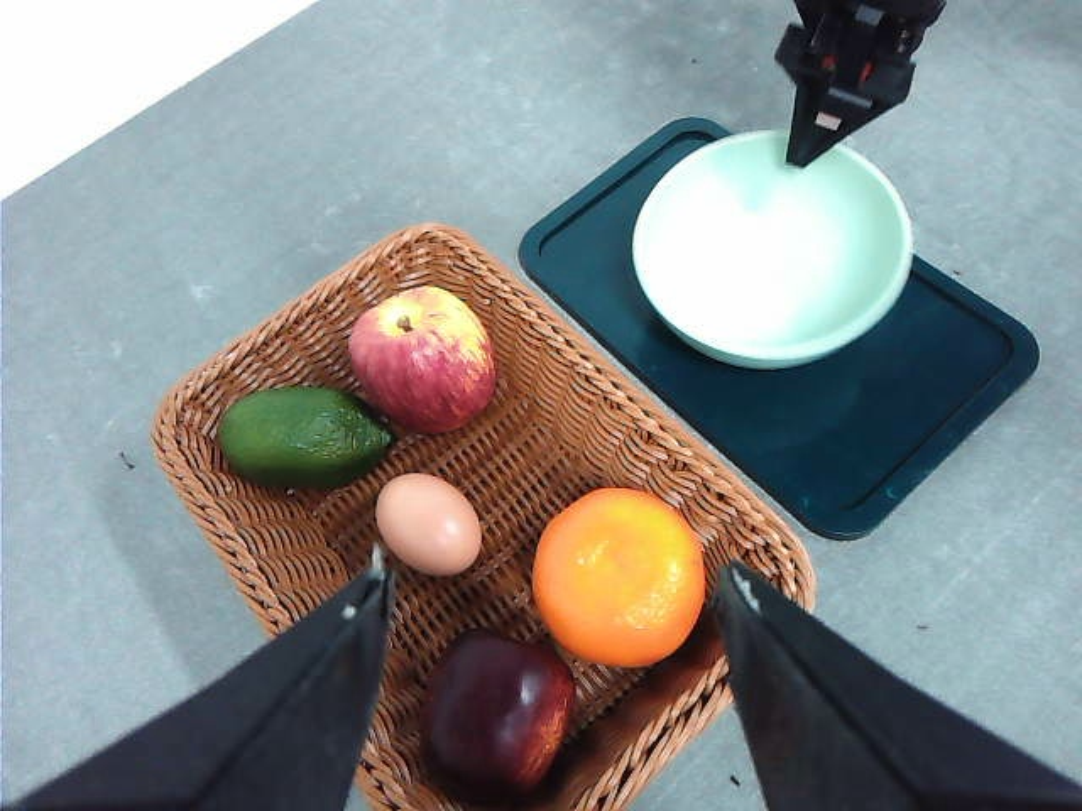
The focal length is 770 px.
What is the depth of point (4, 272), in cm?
55.6
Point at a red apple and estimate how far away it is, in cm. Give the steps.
Pixel: (423, 362)
Edges: (394, 295), (455, 427)
Size in pixels = √((455 - 394)² + (427 - 295)²) = 145 px
Real size ≈ 7.6 cm
Depth = focal length × real size / size in pixels = 770 × 7.6 / 145 = 40.4 cm
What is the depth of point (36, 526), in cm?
45.4
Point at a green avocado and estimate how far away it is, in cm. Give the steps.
Pixel: (298, 435)
Edges: (218, 437), (391, 437)
Size in pixels = 391 - 218 = 173 px
Real size ≈ 8.5 cm
Depth = focal length × real size / size in pixels = 770 × 8.5 / 173 = 37.8 cm
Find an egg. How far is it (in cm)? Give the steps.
Pixel: (426, 519)
Edges: (387, 483), (469, 565)
Size in pixels = √((469 - 387)² + (565 - 483)²) = 116 px
Real size ≈ 5.9 cm
Depth = focal length × real size / size in pixels = 770 × 5.9 / 116 = 39.2 cm
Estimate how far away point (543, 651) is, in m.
0.324
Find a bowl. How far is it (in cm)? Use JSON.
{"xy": [771, 261], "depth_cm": 45.2}
